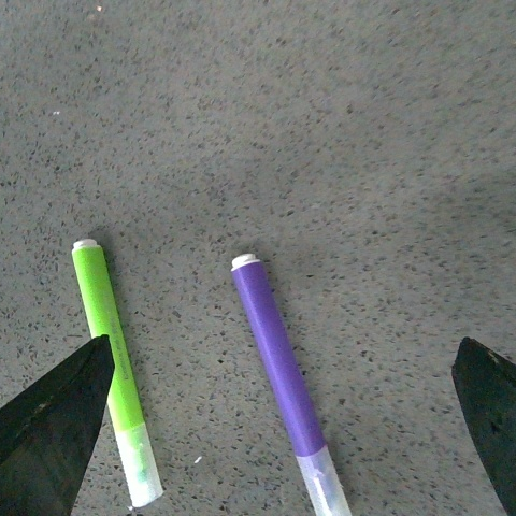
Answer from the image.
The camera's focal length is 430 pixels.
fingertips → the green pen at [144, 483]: 14.0 cm
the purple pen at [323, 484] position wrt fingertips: 2.8 cm to the right, then 11.1 cm down, then 3.9 cm forward
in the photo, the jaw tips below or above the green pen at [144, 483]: above
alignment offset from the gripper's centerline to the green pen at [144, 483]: 5.4 cm to the left, then 12.1 cm down
